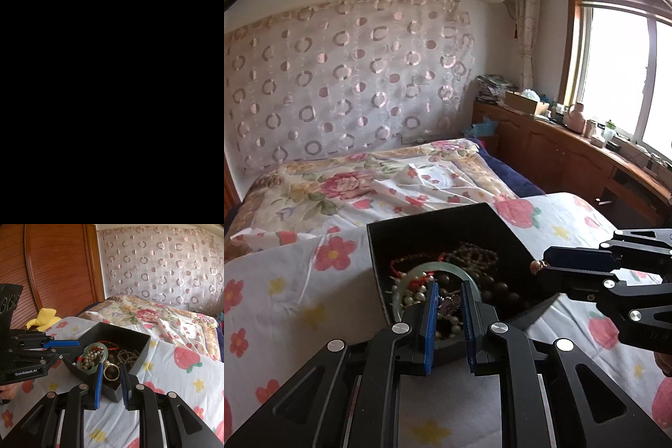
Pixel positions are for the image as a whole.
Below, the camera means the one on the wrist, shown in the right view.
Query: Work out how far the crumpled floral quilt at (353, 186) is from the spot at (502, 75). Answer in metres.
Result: 1.967 metres or so.
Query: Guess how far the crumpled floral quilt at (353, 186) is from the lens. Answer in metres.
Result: It's about 0.841 metres away.
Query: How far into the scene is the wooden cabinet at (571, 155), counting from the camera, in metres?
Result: The wooden cabinet at (571, 155) sits about 1.170 metres away.
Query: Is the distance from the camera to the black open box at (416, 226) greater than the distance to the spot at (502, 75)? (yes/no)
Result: no
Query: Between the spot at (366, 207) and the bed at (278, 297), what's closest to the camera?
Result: The bed at (278, 297) is closer.
